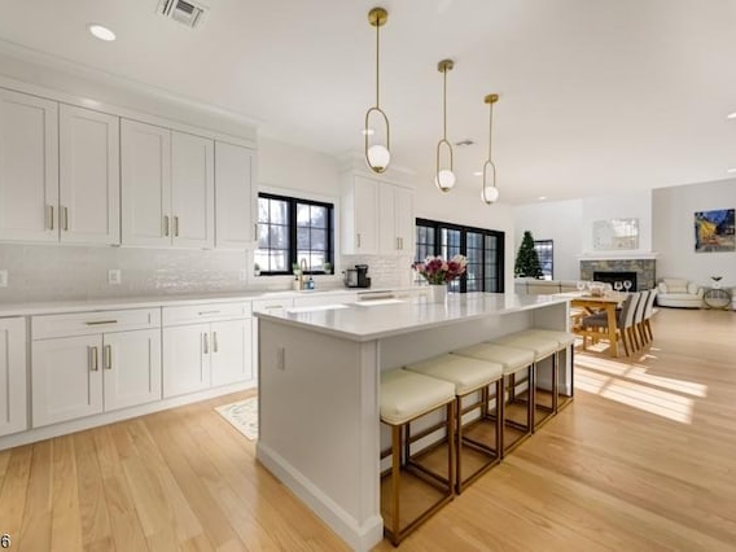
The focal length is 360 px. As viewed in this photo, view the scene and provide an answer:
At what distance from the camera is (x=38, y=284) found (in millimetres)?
2781

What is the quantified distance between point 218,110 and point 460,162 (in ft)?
11.2

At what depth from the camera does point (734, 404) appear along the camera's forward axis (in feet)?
10.6

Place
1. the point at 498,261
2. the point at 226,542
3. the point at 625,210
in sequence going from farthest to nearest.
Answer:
the point at 625,210 > the point at 498,261 > the point at 226,542

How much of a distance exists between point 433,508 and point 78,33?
3614mm

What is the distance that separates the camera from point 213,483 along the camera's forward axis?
201 centimetres

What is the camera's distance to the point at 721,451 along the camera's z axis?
8.04 feet

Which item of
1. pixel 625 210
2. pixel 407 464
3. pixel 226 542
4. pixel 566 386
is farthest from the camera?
pixel 625 210

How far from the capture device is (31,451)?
7.53 ft

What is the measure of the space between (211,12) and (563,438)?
3.66 metres

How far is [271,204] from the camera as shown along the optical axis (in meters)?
4.33

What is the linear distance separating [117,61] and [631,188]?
8281 mm

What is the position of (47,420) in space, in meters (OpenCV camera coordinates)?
(-2.24, 1.01, 2.42)

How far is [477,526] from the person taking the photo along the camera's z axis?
173 centimetres

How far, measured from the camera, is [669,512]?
1853 mm

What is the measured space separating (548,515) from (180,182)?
3644 millimetres

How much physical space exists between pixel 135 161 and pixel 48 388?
187 centimetres

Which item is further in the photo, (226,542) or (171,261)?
(171,261)

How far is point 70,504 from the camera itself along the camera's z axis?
5.91 ft

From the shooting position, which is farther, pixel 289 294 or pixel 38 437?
pixel 289 294

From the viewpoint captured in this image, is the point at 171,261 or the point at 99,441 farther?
the point at 171,261

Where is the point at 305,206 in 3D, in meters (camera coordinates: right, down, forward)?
(-0.83, -0.91, 4.67)

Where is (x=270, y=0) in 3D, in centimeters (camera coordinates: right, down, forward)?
(-57, -160, 205)
